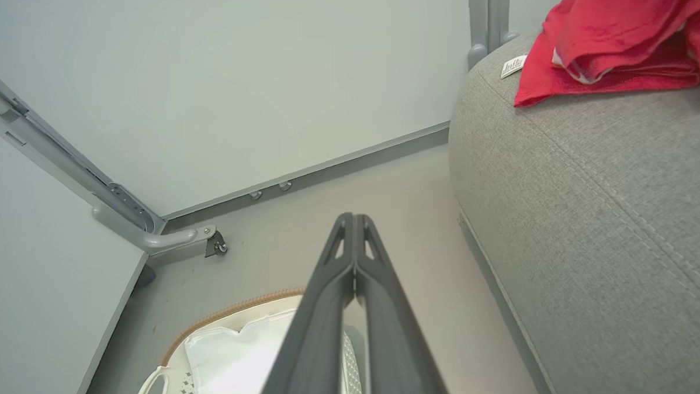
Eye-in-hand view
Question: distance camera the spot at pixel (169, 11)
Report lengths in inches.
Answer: Roughly 19.7 in.

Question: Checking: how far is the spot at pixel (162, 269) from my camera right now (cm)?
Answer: Roughly 80.3 cm.

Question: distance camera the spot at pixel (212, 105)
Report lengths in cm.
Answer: Roughly 62.8 cm.

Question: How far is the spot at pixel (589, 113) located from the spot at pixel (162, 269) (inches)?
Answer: Roughly 38.3 in.

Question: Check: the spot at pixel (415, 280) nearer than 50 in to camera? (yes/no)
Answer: Yes.

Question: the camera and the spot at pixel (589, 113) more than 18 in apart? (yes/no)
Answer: No.

